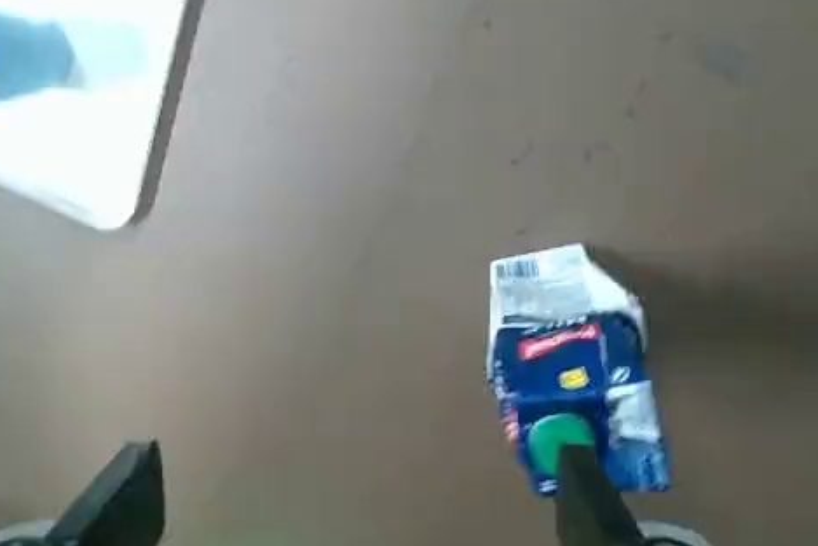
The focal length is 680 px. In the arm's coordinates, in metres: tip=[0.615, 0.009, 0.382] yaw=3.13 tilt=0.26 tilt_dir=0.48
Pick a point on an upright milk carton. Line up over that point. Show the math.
Upright milk carton: pixel (571, 368)
Spot straight below the gripper: (506, 172)
Gap right in the image ≈ 0.051 m
Gap up in the image ≈ -0.076 m
Image right, in the arm's axes = (cos(yaw), sin(yaw)) = (cos(3.13), sin(3.13)) = (-1.000, 0.012)
Image up, in the arm's axes = (-sin(yaw), cos(yaw)) = (-0.012, -1.000)
Move = gap right * image right + gap up * image up = 0.051 * (-1.000, 0.012) + (-0.076) * (-0.012, -1.000) = (-0.050, 0.077) m
Target = tip + move = (0.615, 0.009) + (-0.050, 0.077) = (0.565, 0.086) m
Length of the move = sqrt((-0.050)^2 + 0.077^2) = 0.092 m
Lined up before the move (within 0.02 m)? 0.092 >= 0.02, so no
